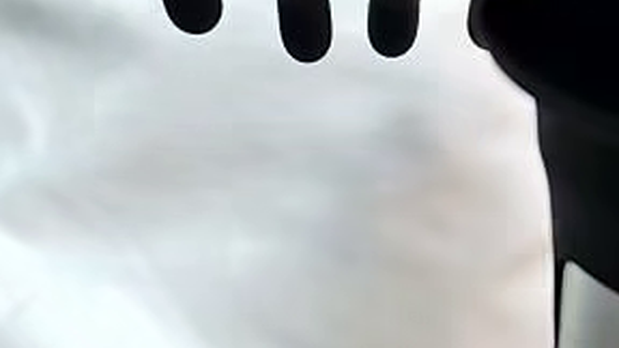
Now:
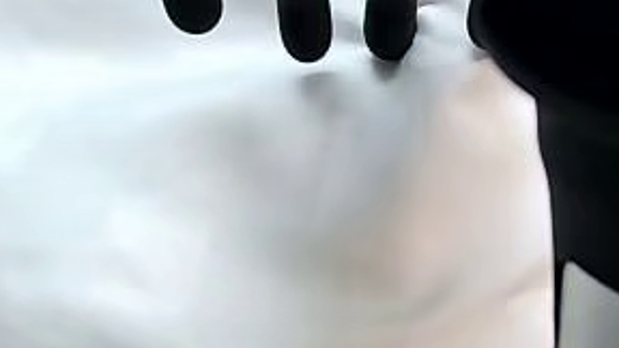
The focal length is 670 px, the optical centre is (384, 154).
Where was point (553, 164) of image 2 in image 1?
on the gripper
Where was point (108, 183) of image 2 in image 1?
out of view
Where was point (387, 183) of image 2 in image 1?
out of view
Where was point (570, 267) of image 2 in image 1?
on the gripper
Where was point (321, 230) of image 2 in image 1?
out of view
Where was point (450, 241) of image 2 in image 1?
out of view
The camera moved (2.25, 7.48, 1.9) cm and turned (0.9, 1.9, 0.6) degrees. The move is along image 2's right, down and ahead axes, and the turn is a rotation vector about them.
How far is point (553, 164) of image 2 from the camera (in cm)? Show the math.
Same point in image 1: it moves with the camera, so can't triangulate
Depth ≈ 7.1 cm
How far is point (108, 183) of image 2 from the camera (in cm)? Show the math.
Same point in image 1: out of view, so can't triangulate
Depth ≈ 24.2 cm
